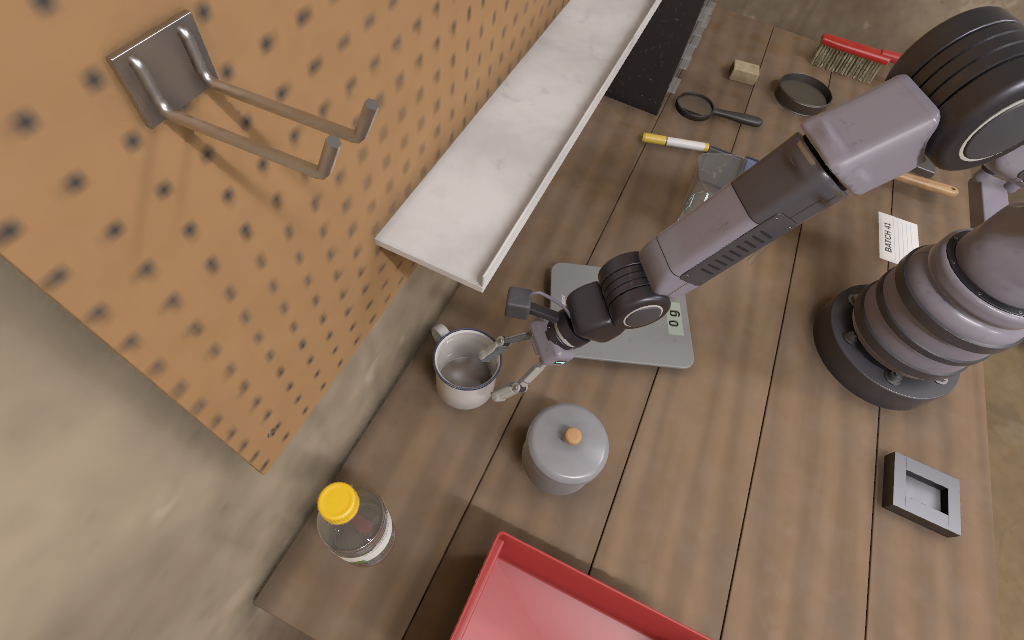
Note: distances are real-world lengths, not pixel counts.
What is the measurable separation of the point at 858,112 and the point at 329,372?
17.94 inches

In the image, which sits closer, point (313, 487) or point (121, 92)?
point (121, 92)

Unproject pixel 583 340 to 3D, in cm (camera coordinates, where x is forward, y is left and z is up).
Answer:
(53.8, -7.5, -2.2)

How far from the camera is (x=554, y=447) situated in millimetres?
603

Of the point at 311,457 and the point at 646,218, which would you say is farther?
the point at 646,218

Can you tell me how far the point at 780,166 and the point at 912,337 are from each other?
46.9 cm

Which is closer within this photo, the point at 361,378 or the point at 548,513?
the point at 361,378

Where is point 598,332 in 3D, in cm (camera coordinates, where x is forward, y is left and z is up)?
(51.5, -8.7, -1.3)

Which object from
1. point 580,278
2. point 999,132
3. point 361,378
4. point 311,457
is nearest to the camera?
point 999,132

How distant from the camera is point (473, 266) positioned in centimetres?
40.6

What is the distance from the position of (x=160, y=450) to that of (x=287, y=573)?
1.098ft

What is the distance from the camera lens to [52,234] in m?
0.18

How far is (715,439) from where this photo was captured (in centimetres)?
72.0

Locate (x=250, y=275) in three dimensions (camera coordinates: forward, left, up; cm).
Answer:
(28.6, 14.6, 2.5)

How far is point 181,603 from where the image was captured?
42.1 centimetres

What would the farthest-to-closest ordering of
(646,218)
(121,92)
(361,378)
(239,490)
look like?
1. (646,218)
2. (361,378)
3. (239,490)
4. (121,92)

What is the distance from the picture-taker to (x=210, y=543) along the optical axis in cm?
42.3

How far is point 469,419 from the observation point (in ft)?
2.27

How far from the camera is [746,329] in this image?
824 millimetres

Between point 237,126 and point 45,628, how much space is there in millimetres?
301

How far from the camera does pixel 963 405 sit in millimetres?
798

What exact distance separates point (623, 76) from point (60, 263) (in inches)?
41.70

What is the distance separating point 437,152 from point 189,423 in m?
0.29
